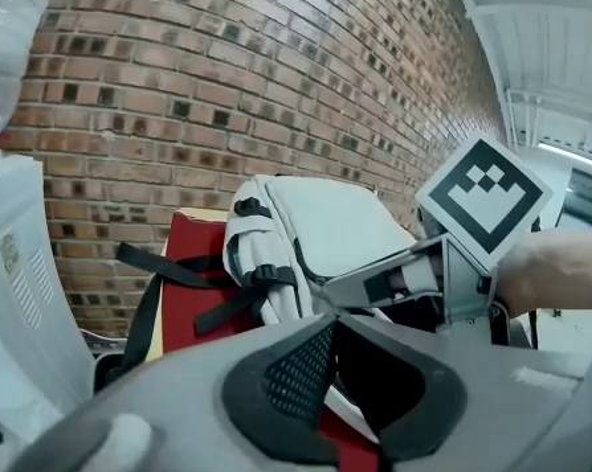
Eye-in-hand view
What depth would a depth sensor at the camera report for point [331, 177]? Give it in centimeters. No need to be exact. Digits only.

76

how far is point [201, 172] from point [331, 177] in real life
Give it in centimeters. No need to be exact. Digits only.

47

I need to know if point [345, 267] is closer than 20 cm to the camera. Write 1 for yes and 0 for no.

0

